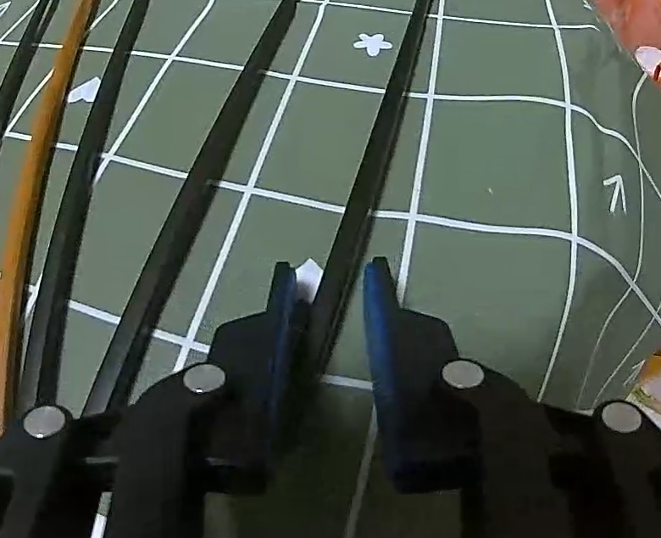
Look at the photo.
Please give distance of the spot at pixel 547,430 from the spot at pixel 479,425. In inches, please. about 0.4 in
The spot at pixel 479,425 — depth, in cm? about 7.5 cm
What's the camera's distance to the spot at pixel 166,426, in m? about 0.074 m
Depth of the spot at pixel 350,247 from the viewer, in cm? about 13.9 cm
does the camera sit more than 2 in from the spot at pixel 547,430 yep
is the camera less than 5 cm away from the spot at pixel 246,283 nope
